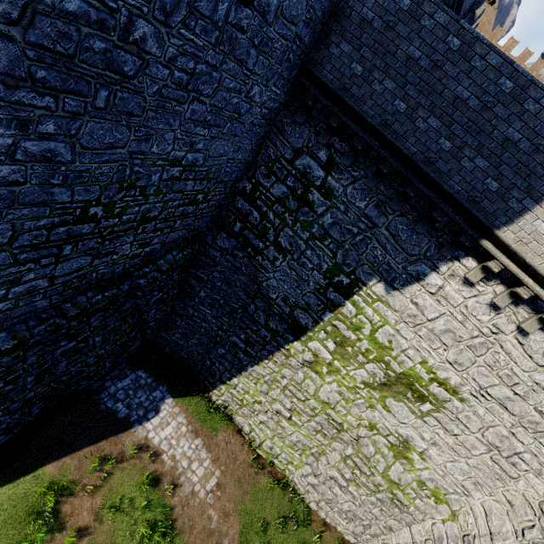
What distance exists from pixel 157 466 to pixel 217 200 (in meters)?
10.5

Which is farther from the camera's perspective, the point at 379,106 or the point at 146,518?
the point at 146,518

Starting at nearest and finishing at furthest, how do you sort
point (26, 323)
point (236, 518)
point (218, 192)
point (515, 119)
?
point (515, 119) → point (26, 323) → point (218, 192) → point (236, 518)

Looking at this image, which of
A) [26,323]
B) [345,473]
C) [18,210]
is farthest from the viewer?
[345,473]

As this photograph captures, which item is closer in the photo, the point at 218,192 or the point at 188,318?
the point at 218,192

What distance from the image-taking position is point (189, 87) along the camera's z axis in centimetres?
546

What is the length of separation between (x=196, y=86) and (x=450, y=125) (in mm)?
6041

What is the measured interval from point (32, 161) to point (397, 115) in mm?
7934

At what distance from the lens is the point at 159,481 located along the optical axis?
10336 millimetres

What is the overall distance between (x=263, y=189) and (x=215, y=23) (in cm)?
537

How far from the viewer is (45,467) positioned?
29.4 feet

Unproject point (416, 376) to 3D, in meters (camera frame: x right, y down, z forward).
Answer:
(5.16, 3.73, 9.73)

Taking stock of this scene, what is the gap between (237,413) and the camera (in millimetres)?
13375

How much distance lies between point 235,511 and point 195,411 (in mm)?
4140

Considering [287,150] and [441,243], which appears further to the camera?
[287,150]

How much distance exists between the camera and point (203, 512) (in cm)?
1050

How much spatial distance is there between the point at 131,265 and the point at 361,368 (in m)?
9.22

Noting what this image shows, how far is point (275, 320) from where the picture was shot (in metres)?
11.6

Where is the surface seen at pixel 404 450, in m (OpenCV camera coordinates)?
(5.34, 7.20, 10.99)

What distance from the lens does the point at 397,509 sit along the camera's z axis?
38.1 feet

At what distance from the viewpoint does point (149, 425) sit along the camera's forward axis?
37.0 feet

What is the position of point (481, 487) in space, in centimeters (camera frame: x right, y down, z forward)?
(772, 794, 1002)

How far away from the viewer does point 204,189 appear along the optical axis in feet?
29.2
